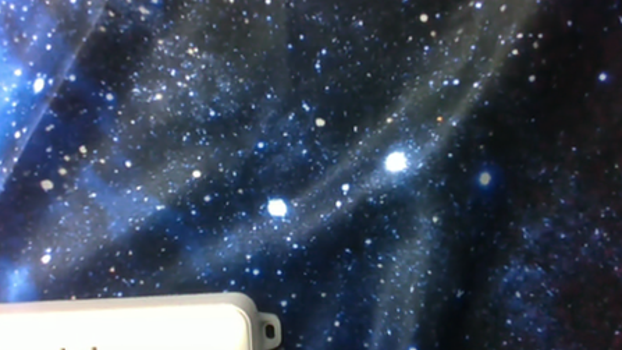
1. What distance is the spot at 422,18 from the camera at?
0.265 metres
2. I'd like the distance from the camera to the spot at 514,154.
0.264 metres
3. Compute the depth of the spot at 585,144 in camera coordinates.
0.263 metres
